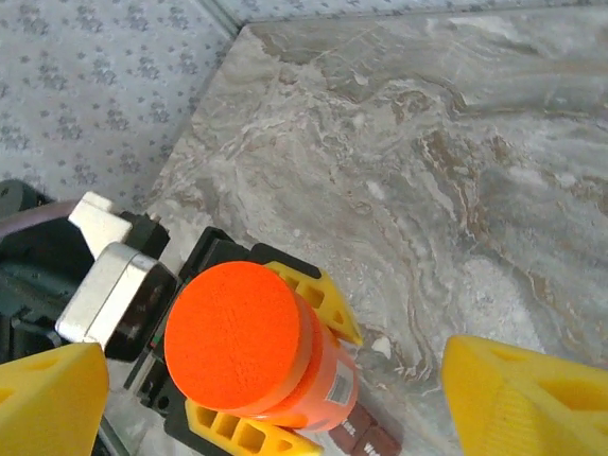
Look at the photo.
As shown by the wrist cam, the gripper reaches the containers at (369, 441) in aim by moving down.
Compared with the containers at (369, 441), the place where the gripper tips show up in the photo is higher.
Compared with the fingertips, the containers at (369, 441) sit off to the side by 0.089 meters right.
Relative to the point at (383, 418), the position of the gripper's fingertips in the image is higher.
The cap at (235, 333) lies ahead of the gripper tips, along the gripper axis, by 0.035 meters.
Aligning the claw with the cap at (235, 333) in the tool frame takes 0.012 meters left and 0.025 meters down.
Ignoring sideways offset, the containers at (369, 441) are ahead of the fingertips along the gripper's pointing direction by 0.172 meters.
